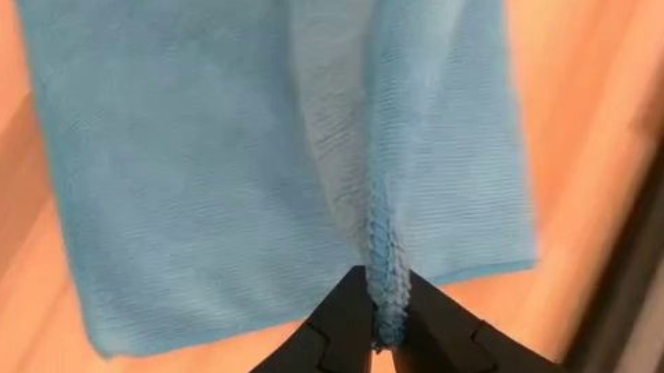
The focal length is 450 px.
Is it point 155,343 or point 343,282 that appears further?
point 155,343

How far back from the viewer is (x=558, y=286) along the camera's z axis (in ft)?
0.744

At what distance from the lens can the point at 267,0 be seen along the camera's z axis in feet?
0.656

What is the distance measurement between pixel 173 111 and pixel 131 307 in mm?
84

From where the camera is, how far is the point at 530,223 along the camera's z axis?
22.3cm

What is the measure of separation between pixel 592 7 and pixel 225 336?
0.825ft

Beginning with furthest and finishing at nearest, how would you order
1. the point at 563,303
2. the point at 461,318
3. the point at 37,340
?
1. the point at 563,303
2. the point at 37,340
3. the point at 461,318

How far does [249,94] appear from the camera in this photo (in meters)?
0.198

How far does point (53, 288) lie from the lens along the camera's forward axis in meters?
0.186

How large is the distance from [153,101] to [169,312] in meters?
0.089

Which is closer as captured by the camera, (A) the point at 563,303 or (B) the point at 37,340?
(B) the point at 37,340

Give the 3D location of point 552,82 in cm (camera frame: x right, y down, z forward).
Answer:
(11.6, -5.5, 23.4)

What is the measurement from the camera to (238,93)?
0.646ft

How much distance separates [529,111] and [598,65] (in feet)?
0.165

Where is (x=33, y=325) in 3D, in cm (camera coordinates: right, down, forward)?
(-12.2, 5.7, 18.3)

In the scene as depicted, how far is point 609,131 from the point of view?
23.8 centimetres

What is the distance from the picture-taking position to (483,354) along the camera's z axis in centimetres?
6.3

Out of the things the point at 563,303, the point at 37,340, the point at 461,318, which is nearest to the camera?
the point at 461,318

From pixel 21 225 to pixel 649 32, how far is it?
1.070 feet

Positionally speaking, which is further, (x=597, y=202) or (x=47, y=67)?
(x=597, y=202)

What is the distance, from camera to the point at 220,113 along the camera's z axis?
195 mm

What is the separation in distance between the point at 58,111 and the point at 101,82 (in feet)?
0.068

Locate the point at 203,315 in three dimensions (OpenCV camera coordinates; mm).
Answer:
(-54, 55, 189)
